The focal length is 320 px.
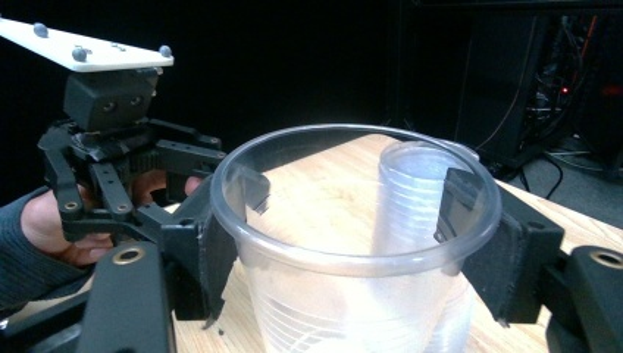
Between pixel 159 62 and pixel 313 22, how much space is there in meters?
1.027

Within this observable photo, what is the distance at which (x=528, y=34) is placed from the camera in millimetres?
1118

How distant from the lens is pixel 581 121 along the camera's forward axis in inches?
63.91

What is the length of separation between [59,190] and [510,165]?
1584mm

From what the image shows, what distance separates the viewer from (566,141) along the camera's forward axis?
5.556 feet

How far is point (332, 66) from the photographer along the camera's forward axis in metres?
1.228

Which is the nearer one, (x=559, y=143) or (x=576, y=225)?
(x=576, y=225)

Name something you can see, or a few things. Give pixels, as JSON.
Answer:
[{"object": "single clear cup", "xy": [346, 293]}]

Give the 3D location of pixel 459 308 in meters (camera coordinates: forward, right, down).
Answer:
(0.179, 0.084, 0.074)

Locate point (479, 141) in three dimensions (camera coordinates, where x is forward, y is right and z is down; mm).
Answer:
(1373, 728, -147)

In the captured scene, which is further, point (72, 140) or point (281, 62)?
point (281, 62)

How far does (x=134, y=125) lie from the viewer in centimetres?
21.5

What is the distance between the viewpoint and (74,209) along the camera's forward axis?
0.153 m

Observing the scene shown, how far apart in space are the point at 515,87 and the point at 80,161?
4.647ft

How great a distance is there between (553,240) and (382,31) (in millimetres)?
1448

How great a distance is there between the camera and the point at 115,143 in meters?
0.196

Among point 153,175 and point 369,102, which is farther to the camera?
point 369,102

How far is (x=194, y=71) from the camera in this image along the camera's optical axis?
894 mm
